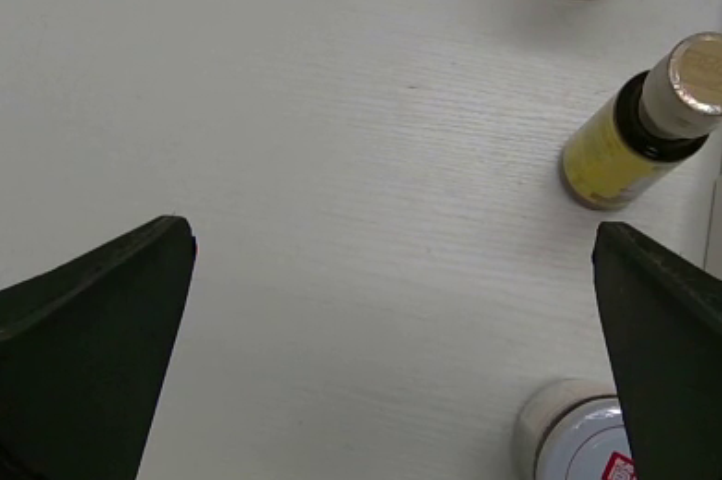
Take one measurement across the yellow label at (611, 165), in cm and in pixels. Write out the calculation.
Real size ≈ 3.6 cm
Edge pixels: (581, 127), (634, 194)
Size in pixels = √((634 - 581)² + (194 - 127)²) = 85 px
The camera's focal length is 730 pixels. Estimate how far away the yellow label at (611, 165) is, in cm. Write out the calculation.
Distance from the camera = focal length × real size / size in pixels = 730 × 3.6 / 85 = 30.9 cm
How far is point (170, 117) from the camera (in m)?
0.382
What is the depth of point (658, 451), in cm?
11.0
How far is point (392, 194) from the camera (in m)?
0.370
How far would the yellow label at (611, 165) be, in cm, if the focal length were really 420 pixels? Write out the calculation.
Distance from the camera = focal length × real size / size in pixels = 420 × 3.6 / 85 = 17.8 cm
